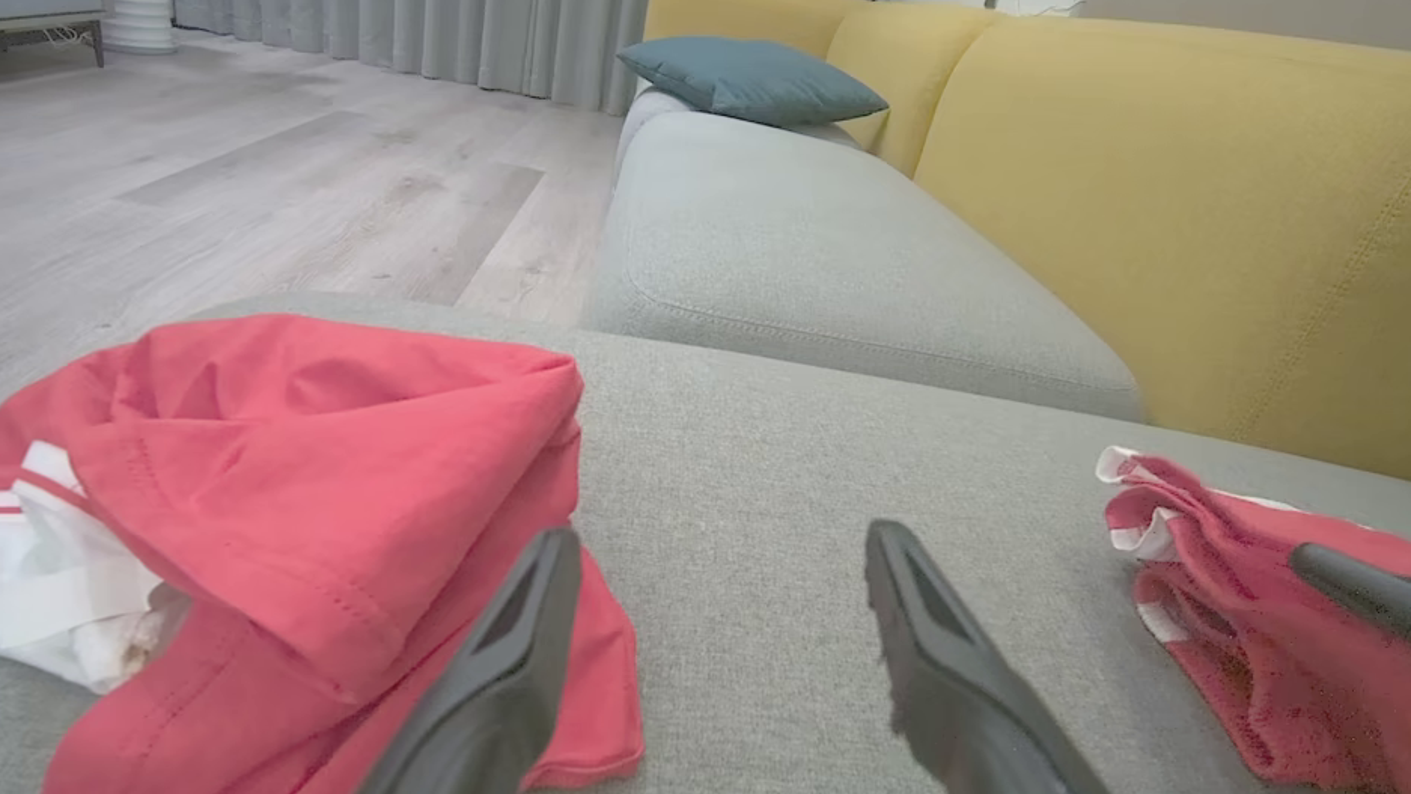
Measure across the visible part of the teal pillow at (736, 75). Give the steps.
Physical span: about 63.8 cm
Endpoints: (621, 51), (885, 108)
Span in the image = sqrt((885 - 621)^2 + (108 - 51)^2) = 270 px
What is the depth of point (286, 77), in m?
2.622
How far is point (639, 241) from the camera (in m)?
0.744
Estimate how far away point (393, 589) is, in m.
0.158
